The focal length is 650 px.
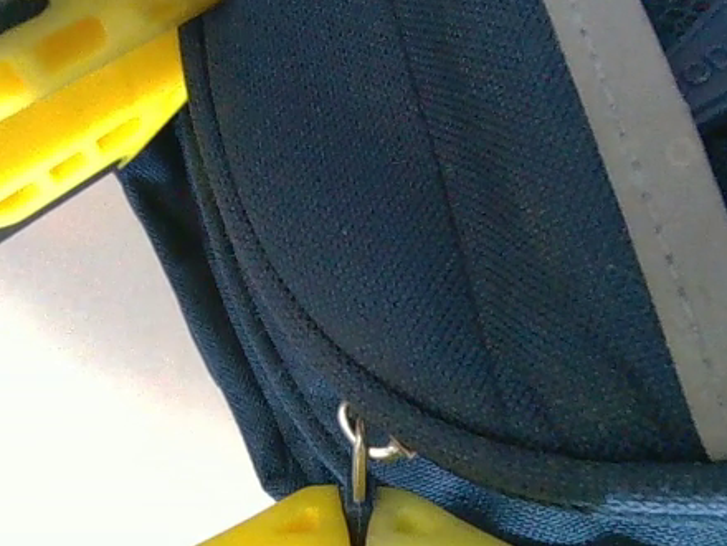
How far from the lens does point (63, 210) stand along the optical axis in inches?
11.87

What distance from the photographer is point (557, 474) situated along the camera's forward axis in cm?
7.2

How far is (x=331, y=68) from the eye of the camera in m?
0.091

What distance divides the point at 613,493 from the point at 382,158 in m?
0.049

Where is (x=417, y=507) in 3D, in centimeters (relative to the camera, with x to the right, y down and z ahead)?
(0.7, 3.1, 8.4)

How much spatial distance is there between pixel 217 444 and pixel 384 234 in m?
0.185

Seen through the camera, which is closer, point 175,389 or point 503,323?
point 503,323

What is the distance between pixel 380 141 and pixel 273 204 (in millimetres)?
17

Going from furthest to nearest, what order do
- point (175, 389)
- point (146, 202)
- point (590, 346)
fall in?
point (175, 389), point (146, 202), point (590, 346)

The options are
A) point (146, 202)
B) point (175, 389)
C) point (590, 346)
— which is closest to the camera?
point (590, 346)

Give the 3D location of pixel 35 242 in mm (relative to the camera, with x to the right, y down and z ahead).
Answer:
(-159, -15, 310)

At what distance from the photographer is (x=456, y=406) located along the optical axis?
0.253 ft

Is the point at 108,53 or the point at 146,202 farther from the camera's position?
the point at 146,202

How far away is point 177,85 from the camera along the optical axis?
11.6 cm

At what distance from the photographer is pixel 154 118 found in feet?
0.396

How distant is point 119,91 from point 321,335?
60 millimetres

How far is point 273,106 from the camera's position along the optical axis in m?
0.094

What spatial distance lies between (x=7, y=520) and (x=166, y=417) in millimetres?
115

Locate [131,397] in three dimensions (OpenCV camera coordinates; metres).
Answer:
(-0.097, 0.052, 0.268)

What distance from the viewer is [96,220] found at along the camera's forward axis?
0.290 m

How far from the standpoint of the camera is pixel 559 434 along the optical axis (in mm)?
75

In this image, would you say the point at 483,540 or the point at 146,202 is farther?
the point at 146,202
